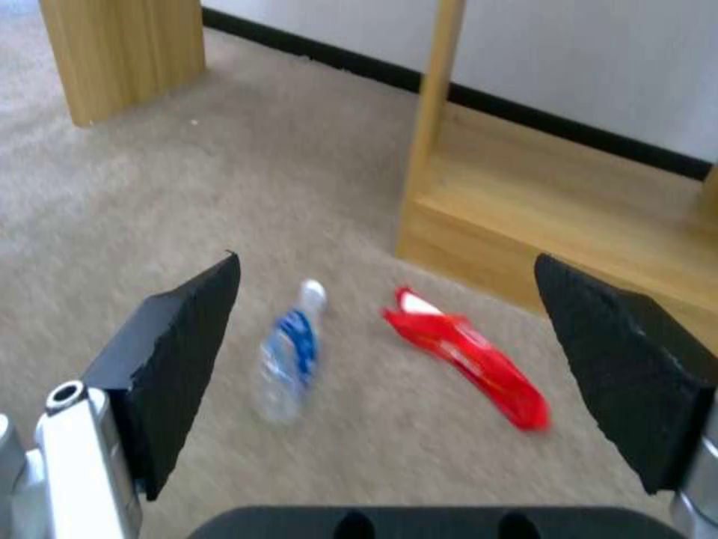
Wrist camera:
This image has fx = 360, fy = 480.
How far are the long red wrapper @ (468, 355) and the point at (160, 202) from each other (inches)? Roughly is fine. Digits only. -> 21
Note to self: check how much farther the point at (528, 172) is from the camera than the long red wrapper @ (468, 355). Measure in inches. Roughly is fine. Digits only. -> 7
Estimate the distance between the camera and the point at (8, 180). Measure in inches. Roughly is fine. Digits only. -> 23
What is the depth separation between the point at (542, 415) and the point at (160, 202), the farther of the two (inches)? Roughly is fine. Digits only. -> 7
